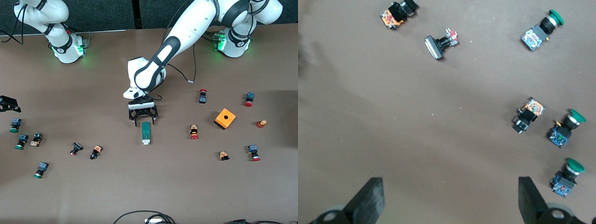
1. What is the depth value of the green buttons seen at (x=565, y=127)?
46.0 centimetres
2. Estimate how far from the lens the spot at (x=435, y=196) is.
58.5 centimetres
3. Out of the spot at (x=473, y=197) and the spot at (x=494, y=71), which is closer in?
the spot at (x=494, y=71)
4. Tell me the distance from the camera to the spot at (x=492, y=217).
56.5 centimetres
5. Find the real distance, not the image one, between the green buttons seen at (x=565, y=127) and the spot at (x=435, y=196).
34.7 centimetres
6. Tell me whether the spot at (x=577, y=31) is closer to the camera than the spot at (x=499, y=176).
yes
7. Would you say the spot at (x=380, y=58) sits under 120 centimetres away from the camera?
yes
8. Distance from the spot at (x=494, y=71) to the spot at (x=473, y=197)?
30.5 centimetres
